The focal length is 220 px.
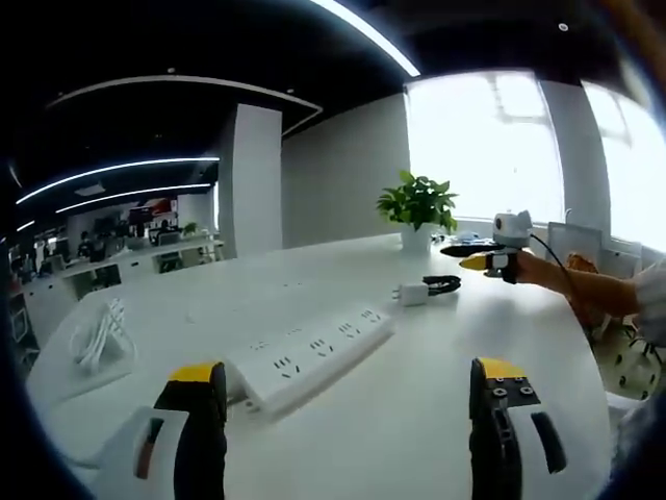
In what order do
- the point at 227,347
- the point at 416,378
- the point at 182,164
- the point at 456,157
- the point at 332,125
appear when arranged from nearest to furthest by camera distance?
the point at 416,378 → the point at 227,347 → the point at 456,157 → the point at 332,125 → the point at 182,164

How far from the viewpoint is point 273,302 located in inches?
16.15

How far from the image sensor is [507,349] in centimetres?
20.6

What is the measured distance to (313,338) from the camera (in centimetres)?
22.7

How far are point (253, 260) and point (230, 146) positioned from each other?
2462mm

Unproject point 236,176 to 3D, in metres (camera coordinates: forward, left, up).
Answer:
(2.429, 1.362, 1.090)

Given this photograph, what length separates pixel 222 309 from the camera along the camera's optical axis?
0.369 m

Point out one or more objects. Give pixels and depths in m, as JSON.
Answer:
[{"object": "white power strip", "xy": [312, 357], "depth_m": 0.200}, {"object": "potted plant", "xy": [418, 208], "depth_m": 0.866}, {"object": "white desk", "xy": [416, 396], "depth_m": 0.166}, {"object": "white charger", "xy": [412, 293], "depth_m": 0.370}]

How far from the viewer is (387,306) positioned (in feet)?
1.230

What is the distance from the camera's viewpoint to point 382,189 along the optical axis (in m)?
2.555

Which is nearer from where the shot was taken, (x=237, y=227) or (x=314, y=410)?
(x=314, y=410)

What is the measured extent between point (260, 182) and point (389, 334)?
2939 millimetres

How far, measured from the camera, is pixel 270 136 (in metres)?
2.650

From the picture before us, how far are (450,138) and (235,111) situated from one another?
2.724 meters

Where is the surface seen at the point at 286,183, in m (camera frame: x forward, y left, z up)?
(3.745, 1.031, 1.421)

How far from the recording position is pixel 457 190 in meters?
1.980

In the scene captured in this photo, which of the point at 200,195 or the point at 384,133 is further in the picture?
the point at 200,195

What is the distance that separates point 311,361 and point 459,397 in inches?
5.75
